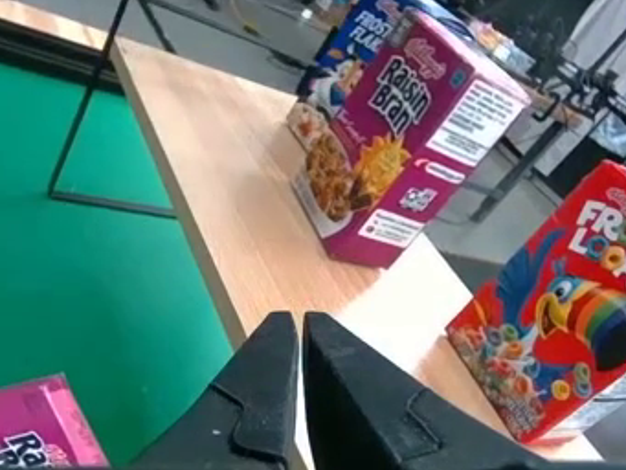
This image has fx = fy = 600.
- How far does the pink Raisin Bran box at (430,109) extend at its longest? (in m) Number only.
= 0.125
- The nutrition label at (487,109) less wide than 0.02 m?
= no
- what depth is the nutrition label at (487,109) at
(in m) Number only.
= 0.289
